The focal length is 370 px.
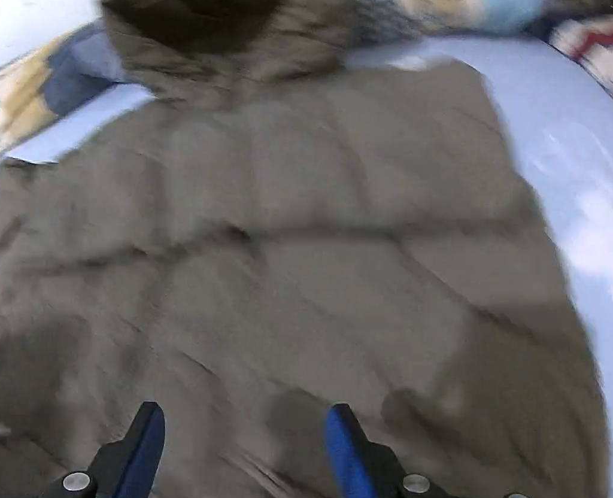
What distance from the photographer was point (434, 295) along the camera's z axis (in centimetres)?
18.3

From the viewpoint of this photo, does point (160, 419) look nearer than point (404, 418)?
Yes

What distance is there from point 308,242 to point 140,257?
0.361 ft

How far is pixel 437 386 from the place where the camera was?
0.498 ft

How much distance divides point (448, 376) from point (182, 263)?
16.3cm

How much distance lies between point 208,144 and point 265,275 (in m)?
0.116

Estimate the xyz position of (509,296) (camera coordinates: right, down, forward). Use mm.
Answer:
(109, 20, 174)

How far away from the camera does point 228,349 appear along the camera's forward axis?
176mm

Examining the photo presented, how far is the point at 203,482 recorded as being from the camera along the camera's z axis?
0.136m

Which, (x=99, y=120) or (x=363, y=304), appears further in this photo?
(x=99, y=120)

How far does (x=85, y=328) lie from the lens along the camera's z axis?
19.6 centimetres

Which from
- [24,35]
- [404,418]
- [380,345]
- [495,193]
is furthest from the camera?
[24,35]

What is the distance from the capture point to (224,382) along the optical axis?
0.165 m

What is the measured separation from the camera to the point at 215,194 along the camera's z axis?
0.725 feet

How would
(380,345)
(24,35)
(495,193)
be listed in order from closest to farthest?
(380,345)
(495,193)
(24,35)

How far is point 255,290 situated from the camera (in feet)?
0.650

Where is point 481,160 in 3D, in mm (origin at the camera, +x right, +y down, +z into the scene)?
(117, -62, 222)

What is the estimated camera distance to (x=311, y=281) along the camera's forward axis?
19.5 centimetres

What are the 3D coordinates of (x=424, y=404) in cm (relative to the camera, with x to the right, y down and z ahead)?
(5.5, 6.6, 14.8)

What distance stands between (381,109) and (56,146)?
0.477m

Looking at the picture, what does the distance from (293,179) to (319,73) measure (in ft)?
0.673

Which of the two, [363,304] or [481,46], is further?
[481,46]

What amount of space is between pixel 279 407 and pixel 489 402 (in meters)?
0.098
